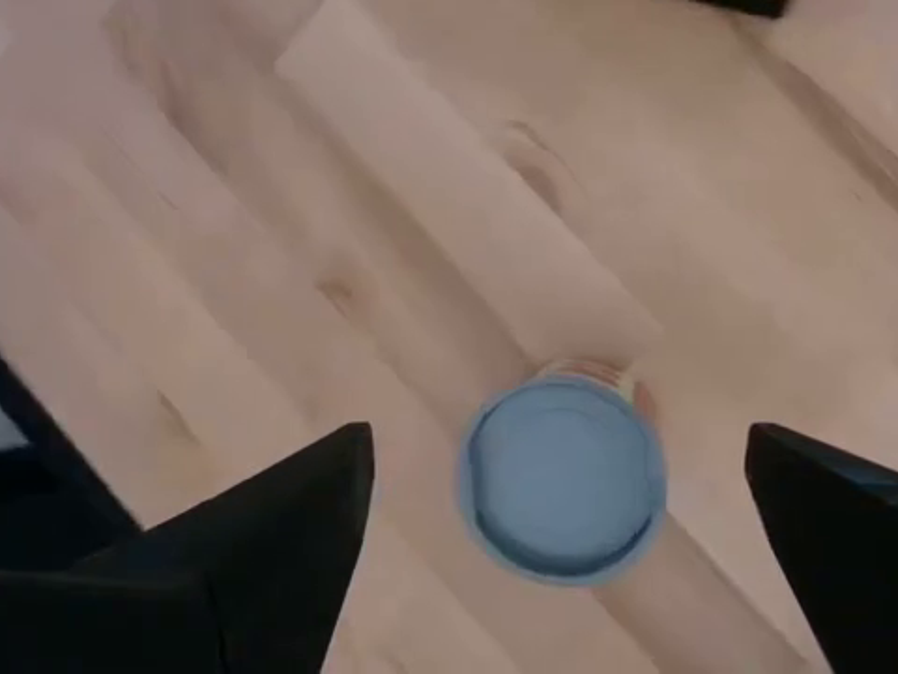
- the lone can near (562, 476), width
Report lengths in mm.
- It measures about 62 mm.
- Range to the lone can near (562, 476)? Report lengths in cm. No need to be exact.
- Depth: 18 cm.
